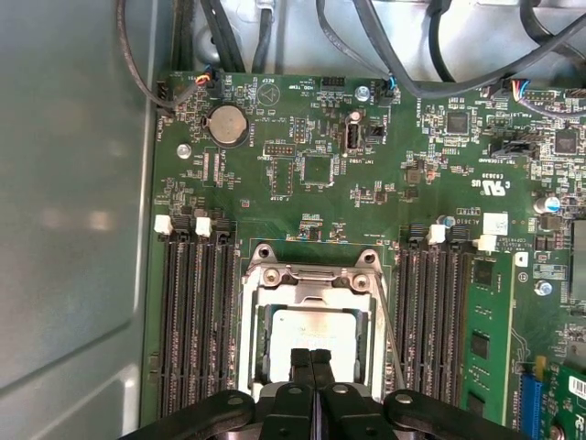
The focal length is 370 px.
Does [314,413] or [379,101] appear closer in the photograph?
[314,413]

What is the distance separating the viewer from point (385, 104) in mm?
192

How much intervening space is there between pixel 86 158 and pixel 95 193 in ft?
0.05

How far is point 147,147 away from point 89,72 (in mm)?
56

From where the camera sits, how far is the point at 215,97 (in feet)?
0.65

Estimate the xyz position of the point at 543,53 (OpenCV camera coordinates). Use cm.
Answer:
(12.5, -8.5, 17.8)

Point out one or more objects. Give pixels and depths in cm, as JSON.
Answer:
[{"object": "green board", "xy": [302, 202], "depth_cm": 19.5}, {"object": "cpu cover", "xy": [311, 278], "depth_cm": 18.8}, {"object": "coin battery", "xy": [228, 125], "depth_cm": 19.0}]

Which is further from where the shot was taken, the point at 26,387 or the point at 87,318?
the point at 87,318

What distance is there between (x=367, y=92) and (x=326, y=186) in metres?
0.06

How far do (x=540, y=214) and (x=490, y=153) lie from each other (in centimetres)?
4.2

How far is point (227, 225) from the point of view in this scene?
0.18 meters

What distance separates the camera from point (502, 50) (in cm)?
20.7

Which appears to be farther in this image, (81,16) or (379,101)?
(379,101)

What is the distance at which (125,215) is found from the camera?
17.5 cm

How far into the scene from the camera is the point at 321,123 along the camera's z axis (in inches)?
7.69

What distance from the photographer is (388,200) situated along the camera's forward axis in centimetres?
19.4

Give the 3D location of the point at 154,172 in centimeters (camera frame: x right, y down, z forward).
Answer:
(-7.4, -2.8, 19.7)

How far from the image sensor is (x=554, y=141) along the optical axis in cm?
19.3
